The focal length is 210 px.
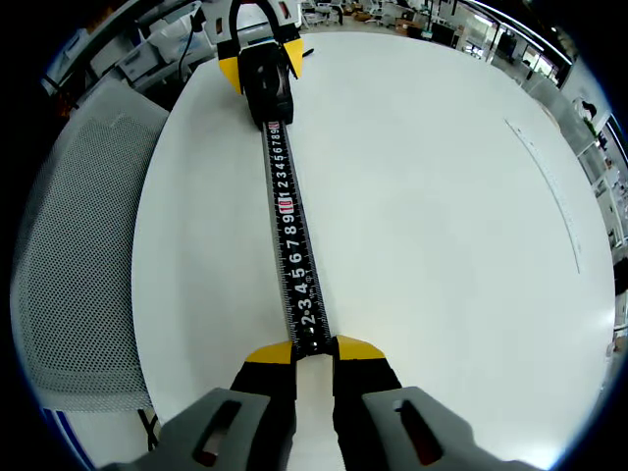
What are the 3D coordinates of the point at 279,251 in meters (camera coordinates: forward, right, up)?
(0.135, -0.025, -0.006)

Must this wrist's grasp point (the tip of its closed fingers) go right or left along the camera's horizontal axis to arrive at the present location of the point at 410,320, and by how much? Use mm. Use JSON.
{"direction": "right", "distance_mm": 61}

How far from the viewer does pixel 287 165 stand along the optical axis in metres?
0.16

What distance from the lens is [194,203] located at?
0.549 ft

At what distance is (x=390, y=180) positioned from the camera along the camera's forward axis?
0.16m

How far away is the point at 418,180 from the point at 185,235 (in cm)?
21.1

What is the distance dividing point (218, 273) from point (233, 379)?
8.2 centimetres

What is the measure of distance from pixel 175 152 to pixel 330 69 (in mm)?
256

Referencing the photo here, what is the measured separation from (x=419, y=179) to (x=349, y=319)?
13.2 cm

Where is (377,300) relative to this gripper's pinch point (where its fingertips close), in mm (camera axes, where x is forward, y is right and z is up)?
(8, 37, 23)

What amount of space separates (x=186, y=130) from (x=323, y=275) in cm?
26.2

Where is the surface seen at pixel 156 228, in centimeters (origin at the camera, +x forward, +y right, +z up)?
(16.3, -16.1, 1.5)

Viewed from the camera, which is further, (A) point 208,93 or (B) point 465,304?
(A) point 208,93

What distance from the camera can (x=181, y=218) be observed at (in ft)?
0.54

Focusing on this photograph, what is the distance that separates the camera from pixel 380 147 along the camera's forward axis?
175mm

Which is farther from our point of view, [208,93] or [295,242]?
[208,93]

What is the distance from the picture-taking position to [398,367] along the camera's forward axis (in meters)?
0.12

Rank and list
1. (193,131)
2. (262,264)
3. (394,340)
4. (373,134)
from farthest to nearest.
(193,131)
(373,134)
(262,264)
(394,340)

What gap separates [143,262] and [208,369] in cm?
12.1

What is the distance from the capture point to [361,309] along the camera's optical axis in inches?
5.18

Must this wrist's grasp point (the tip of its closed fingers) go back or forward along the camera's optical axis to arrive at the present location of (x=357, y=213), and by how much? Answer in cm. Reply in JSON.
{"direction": "forward", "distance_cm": 2.9}

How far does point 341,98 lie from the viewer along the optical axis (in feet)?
0.67

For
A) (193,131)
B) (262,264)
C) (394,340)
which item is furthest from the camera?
(193,131)

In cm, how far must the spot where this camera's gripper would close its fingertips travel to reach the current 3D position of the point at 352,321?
2.3

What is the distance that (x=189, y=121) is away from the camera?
0.712 feet

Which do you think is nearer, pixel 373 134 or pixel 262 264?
pixel 262 264

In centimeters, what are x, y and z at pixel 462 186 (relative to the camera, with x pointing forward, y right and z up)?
(15.8, 14.1, 5.4)
